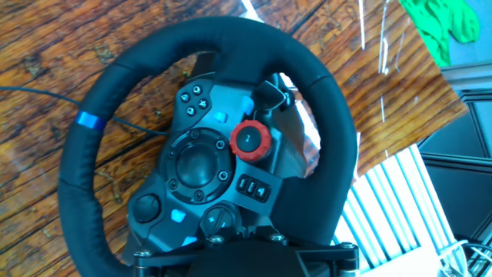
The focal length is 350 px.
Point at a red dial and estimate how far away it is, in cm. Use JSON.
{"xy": [250, 135], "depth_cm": 29.5}
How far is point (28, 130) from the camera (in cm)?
39.1
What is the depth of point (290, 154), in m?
0.39
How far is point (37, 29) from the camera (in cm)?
38.9
